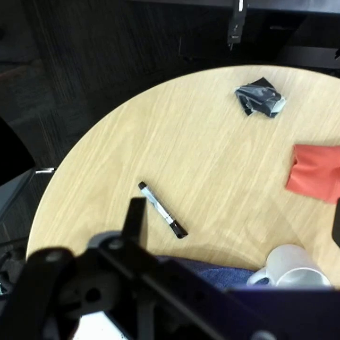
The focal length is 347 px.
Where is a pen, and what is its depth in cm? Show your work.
Pixel: (161, 207)
Edges: (138, 183), (184, 237)
Span in pixels = sqrt((184 - 138)**2 + (237 - 183)**2) = 71 px
Real span ~ 13.6 cm
Depth = focal length * real span / span in pixels = 347 * 13.6 / 71 = 66.5 cm
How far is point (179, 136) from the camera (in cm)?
65.8
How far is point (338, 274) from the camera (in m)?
0.66
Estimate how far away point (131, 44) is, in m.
1.31
